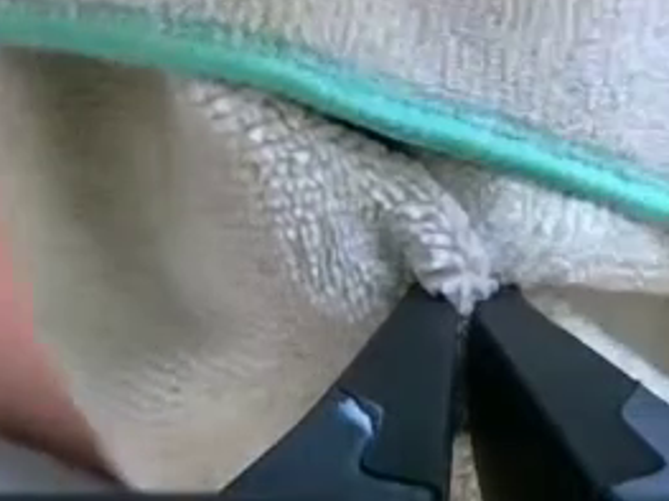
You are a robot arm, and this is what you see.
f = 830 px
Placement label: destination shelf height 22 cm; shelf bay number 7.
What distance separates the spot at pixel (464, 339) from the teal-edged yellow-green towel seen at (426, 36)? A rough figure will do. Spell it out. Forty-one millimetres.
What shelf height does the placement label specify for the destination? 22 cm
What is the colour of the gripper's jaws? The gripper's jaws are black.
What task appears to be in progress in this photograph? The gripper appears to be grasping a piece of cloth, possibly in order to lift or fold it.
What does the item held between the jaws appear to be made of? Looped terry-style fabric
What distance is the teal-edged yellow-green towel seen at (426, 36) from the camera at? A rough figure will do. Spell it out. One hundred eight millimetres.
